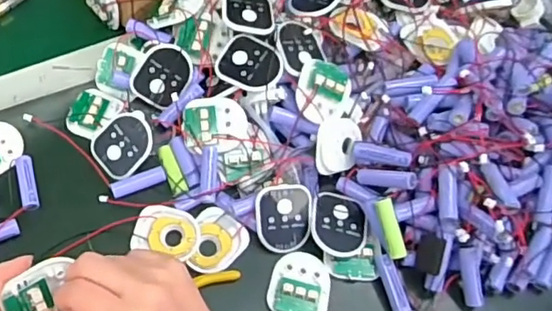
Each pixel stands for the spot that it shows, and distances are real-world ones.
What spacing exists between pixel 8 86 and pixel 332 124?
310mm

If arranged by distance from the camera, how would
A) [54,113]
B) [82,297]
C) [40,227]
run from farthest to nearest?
1. [54,113]
2. [40,227]
3. [82,297]

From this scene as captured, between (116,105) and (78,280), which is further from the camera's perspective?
(116,105)

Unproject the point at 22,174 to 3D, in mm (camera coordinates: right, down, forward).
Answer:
(-225, 16, 467)

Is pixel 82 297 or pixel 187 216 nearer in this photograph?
pixel 82 297

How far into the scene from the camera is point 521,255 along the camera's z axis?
498 millimetres

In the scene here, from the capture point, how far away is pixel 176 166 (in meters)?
0.495

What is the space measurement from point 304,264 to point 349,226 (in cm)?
5.1

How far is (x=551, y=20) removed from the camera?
631 mm

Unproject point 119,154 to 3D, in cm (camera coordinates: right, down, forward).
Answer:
(-14.2, -0.1, 48.7)

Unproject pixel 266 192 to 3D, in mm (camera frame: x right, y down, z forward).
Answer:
(-9, 32, 476)

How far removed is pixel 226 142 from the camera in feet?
1.638

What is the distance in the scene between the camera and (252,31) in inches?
20.32

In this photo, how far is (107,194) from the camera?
1.563 ft

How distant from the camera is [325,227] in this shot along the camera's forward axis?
1.587 ft

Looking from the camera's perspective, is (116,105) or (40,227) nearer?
(40,227)

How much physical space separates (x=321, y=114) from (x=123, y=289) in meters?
0.258

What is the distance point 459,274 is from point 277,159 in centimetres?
17.8

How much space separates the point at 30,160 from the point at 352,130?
291 mm

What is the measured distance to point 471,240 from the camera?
486 millimetres

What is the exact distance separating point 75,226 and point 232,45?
21.6 centimetres

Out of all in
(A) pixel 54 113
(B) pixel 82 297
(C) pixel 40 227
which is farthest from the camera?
(A) pixel 54 113

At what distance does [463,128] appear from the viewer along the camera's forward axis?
496 mm
